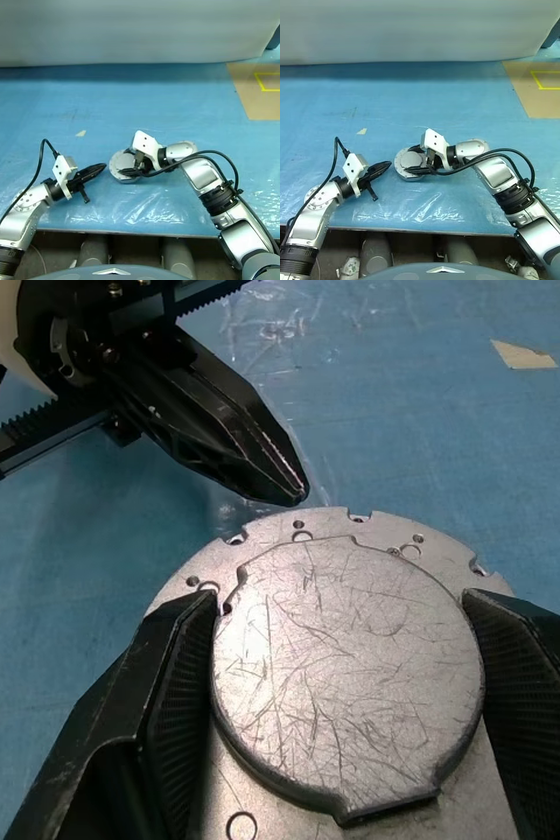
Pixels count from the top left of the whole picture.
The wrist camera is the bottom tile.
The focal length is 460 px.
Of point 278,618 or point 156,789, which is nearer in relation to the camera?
point 156,789

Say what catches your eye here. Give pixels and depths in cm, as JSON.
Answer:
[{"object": "lid", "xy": [340, 666], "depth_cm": 8.5}]

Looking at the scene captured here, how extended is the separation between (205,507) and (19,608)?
76mm

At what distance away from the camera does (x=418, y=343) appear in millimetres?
246

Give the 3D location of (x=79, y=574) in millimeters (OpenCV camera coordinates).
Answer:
(-73, 5, 168)

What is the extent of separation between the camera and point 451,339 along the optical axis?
24.7cm

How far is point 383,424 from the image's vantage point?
0.683ft

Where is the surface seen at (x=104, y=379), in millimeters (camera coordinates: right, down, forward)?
(-57, -58, 148)

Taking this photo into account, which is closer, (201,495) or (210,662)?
(210,662)

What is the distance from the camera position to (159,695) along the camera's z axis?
6.8cm

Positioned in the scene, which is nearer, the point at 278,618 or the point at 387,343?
the point at 278,618

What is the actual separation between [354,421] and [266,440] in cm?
9.5

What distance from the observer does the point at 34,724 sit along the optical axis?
13.6 centimetres

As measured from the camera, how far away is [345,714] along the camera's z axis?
79 millimetres

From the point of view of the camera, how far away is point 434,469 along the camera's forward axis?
0.620 ft

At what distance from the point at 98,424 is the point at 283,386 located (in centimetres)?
10.5

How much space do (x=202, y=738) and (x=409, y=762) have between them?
0.037m

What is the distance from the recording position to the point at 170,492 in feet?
0.623
